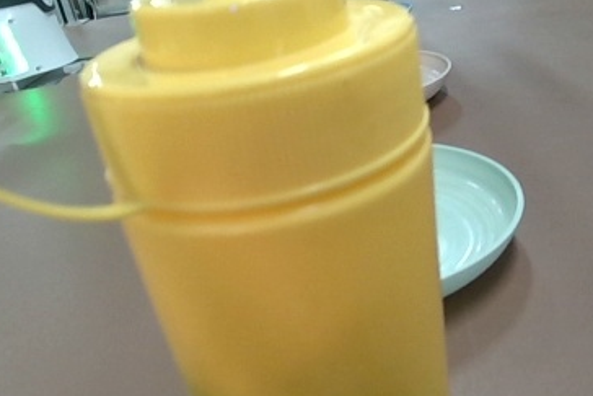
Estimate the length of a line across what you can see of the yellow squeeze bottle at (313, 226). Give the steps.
Physical span ≈ 5.1 cm
Edge pixels: (133, 245), (434, 215)
Apparent span = √((434 - 133)² + (245 - 215)²) = 302 px
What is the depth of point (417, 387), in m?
0.12
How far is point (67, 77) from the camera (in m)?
1.00
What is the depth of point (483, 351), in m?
0.28
